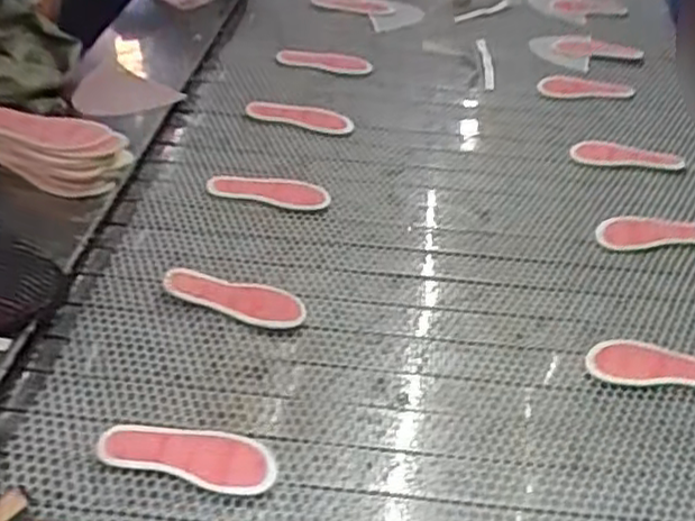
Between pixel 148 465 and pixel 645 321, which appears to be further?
pixel 645 321

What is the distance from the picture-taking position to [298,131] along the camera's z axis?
148.0 centimetres

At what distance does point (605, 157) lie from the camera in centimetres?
142.2

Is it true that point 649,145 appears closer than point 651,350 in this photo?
No

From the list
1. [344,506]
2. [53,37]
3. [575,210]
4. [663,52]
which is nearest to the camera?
[344,506]

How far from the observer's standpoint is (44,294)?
1.158 metres

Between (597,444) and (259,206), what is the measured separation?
0.677 m

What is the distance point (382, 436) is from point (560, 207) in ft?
1.846

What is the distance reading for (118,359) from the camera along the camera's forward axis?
1090 millimetres

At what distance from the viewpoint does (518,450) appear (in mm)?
981

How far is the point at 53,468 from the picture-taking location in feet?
3.117

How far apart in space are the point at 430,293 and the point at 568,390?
0.841 feet

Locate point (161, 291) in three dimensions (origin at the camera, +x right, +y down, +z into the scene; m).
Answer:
(-0.276, 0.046, 1.162)

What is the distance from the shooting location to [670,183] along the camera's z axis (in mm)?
1372

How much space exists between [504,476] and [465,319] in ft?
0.886

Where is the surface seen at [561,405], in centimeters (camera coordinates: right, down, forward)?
(29.2, 19.8, 103.3)

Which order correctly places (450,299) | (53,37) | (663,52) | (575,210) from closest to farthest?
(450,299) → (575,210) → (53,37) → (663,52)

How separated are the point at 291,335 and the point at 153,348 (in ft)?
0.639

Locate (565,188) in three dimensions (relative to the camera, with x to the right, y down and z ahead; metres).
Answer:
(0.395, -0.131, 1.376)

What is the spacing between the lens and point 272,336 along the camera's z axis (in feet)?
3.693

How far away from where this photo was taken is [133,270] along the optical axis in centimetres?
122.8

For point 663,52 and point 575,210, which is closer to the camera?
point 575,210

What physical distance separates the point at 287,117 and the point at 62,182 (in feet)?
1.392
